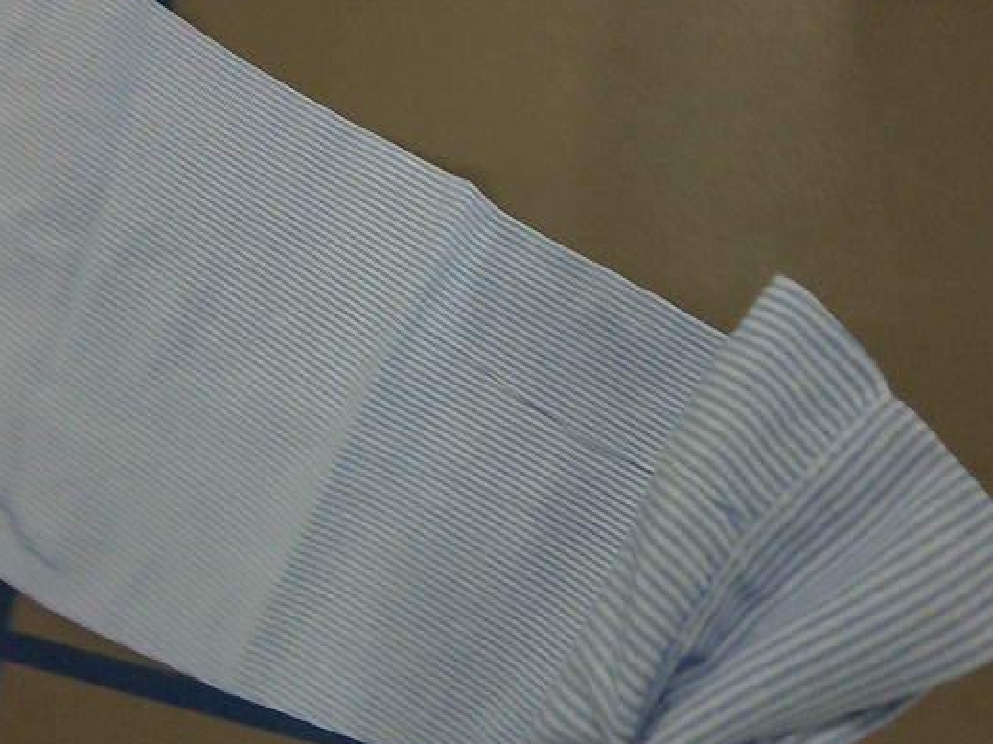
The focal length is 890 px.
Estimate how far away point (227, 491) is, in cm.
29.0
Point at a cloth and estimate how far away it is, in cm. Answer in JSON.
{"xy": [288, 417], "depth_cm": 29.2}
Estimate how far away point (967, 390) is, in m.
0.271
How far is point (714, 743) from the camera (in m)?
0.137
